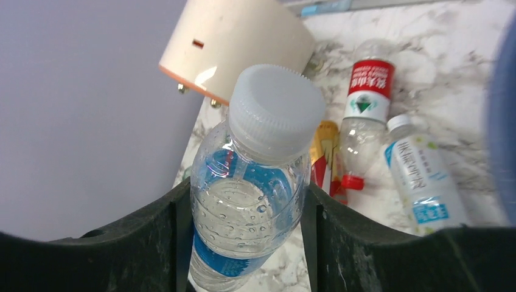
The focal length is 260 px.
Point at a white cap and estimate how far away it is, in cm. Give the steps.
Location: (276, 103)
Opposite edges: (232, 93), (314, 132)
Span in the image = sqrt((314 - 232)^2 + (132 - 93)^2) = 91 px
Real span: about 3.2 cm
Depth = focal length * real span / span in the image = 260 * 3.2 / 91 = 9.1 cm
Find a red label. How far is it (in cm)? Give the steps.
Location: (373, 71)
Opposite edges: (351, 75), (391, 81)
Span in the image = sqrt((391 - 351)^2 + (81 - 75)^2) = 40 px
Real span: about 5.7 cm
Depth = focal length * real span / span in the image = 260 * 5.7 / 40 = 37.0 cm
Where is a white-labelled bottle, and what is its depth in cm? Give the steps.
Location: (368, 101)
Opposite edges: (352, 188), (378, 39)
Span in the image = sqrt((378 - 352)^2 + (188 - 39)^2) = 151 px
Real span: about 22.2 cm
Depth = focal length * real span / span in the image = 260 * 22.2 / 151 = 38.2 cm
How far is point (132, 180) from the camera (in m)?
0.806
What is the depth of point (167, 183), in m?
0.876
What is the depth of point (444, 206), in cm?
28.4
